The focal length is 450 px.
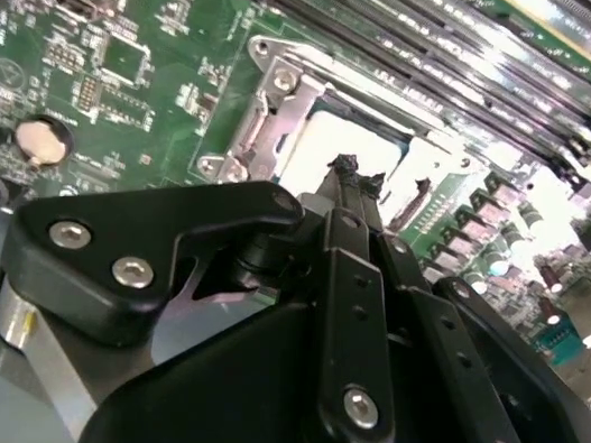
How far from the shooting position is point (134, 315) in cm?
6.9

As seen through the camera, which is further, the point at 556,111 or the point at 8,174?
the point at 8,174

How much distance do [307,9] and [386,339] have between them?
12.1 centimetres

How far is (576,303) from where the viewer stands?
20.9 cm

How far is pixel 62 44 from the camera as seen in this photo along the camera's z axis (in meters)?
0.171

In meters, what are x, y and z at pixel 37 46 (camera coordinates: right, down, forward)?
(-0.099, -0.067, 0.172)

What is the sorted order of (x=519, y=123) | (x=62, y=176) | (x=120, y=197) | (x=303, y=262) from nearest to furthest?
1. (x=120, y=197)
2. (x=303, y=262)
3. (x=519, y=123)
4. (x=62, y=176)

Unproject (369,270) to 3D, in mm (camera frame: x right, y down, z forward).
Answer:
(16, 11, 97)

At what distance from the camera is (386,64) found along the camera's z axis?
0.162 metres

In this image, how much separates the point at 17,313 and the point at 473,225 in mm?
172

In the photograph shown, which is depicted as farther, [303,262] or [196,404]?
[303,262]

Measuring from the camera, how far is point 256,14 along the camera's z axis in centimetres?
15.8

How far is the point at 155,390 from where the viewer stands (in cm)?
6.0

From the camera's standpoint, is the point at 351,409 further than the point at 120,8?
No

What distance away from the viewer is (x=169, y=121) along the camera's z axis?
185 mm

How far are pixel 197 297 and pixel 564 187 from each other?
6.49 inches

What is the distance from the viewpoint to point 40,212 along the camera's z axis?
0.075m

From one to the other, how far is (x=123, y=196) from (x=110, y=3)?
109 millimetres

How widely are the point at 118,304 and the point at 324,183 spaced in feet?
0.321

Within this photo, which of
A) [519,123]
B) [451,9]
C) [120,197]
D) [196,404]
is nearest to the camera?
[196,404]

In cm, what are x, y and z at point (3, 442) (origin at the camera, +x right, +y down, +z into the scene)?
(-14.3, 10.9, 22.2)

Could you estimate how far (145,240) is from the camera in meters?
0.080
